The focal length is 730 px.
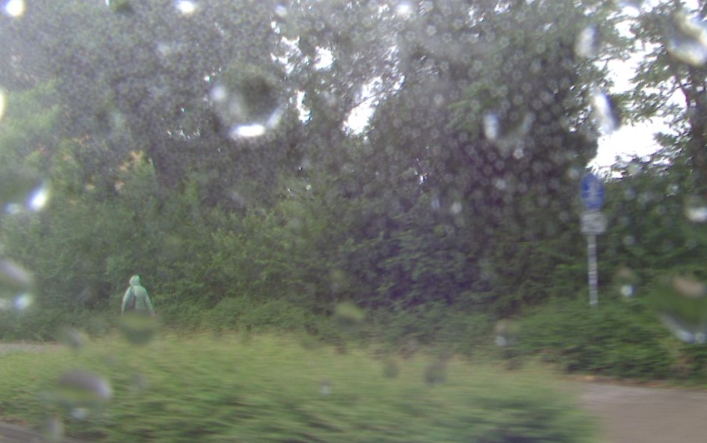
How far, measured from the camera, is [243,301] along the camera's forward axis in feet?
54.8

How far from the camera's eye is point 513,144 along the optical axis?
15275mm

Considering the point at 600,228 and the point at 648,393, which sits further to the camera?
the point at 600,228

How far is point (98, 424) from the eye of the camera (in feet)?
24.3

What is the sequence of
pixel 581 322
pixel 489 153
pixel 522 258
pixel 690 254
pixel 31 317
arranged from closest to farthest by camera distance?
1. pixel 581 322
2. pixel 690 254
3. pixel 522 258
4. pixel 489 153
5. pixel 31 317

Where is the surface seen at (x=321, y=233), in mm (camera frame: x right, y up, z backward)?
(-618, -239, -15085)

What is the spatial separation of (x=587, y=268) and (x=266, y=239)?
8.45m

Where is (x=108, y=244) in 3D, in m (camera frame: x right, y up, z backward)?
(-6.91, -0.66, -21.65)

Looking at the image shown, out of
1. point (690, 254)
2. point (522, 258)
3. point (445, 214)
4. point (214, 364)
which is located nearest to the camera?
point (214, 364)

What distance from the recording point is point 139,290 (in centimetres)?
1763

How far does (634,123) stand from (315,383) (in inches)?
678

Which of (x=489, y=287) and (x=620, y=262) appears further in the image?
(x=489, y=287)

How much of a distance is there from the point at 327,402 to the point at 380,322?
9.35 metres

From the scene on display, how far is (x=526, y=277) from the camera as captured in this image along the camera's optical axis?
45.4 ft

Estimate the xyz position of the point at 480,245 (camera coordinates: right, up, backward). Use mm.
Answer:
(2505, -437, -14186)

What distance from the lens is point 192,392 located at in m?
6.37

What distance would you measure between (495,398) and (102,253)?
1698 centimetres

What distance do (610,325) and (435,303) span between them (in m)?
3.99

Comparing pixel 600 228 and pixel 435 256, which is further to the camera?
pixel 435 256

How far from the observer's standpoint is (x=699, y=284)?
10.2 m

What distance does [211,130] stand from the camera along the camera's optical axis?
27.0 m

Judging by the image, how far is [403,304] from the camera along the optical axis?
51.2ft

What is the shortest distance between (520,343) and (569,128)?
657cm
